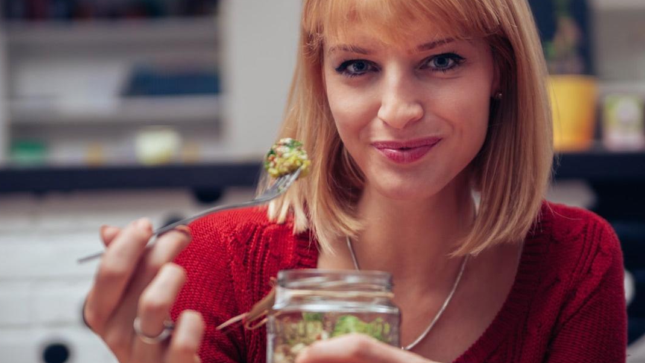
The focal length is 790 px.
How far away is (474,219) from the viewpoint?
1198 mm

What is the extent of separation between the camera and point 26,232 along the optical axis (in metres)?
1.78

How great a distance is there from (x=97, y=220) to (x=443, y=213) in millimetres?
934

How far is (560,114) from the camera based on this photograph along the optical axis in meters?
2.19

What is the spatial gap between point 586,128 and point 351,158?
1.22 metres

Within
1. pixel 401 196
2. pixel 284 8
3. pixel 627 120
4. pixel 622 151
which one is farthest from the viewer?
pixel 284 8

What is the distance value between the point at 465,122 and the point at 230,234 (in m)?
0.40

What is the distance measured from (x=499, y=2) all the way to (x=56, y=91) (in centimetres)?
433

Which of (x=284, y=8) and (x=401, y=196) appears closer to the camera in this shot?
(x=401, y=196)

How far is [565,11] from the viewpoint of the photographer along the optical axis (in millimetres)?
2793

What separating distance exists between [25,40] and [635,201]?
3918 mm

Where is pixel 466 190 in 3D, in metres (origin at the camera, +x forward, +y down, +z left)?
(1.23, 0.01, -0.22)

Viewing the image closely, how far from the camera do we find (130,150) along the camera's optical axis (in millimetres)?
4782

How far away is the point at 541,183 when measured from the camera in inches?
44.1

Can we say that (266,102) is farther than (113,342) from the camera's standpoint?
Yes

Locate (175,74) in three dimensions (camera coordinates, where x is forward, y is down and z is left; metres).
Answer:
(4.67, -0.63, 0.86)

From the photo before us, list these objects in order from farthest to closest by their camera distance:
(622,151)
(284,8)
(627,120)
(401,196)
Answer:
(284,8), (627,120), (622,151), (401,196)

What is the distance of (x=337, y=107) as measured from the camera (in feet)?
3.22

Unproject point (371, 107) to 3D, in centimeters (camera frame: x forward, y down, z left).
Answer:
(94, -9, -6)

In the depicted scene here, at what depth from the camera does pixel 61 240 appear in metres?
1.78

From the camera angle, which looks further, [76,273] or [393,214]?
[76,273]

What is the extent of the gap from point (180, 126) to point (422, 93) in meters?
4.02

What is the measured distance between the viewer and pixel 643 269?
1.76 metres
